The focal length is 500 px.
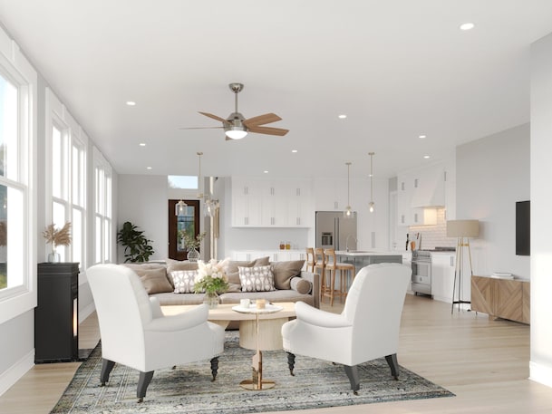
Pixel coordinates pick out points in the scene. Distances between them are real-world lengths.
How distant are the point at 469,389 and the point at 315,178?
8489 millimetres

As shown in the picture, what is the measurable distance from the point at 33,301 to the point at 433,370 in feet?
11.7

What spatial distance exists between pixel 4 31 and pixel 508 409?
14.8ft

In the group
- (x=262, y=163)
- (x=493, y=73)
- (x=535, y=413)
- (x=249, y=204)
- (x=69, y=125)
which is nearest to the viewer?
(x=535, y=413)

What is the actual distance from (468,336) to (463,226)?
2.10 metres

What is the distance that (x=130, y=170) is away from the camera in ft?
37.0

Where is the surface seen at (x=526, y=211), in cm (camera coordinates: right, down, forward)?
(334, 6, 666)

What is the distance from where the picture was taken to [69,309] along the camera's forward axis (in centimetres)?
467

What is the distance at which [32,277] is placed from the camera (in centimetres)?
438

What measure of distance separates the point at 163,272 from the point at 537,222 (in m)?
4.39

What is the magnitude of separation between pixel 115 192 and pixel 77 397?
8.24 m

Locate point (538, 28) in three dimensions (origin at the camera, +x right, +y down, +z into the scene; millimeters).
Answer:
(1974, -1341, 3744)

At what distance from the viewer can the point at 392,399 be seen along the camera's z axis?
3616 mm

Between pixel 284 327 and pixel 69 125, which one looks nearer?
pixel 284 327

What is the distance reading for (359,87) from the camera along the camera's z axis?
510 centimetres

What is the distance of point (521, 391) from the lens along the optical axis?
149 inches

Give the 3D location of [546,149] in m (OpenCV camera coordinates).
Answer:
(2.16, -0.46, 3.98)

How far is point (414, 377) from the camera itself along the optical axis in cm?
414

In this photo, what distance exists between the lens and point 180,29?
12.2ft

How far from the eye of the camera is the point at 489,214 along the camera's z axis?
7.46 metres

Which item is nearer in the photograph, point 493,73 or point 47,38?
point 47,38

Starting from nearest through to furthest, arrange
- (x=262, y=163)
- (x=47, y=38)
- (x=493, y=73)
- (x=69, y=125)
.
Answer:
(x=47, y=38)
(x=493, y=73)
(x=69, y=125)
(x=262, y=163)

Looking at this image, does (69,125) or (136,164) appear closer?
(69,125)
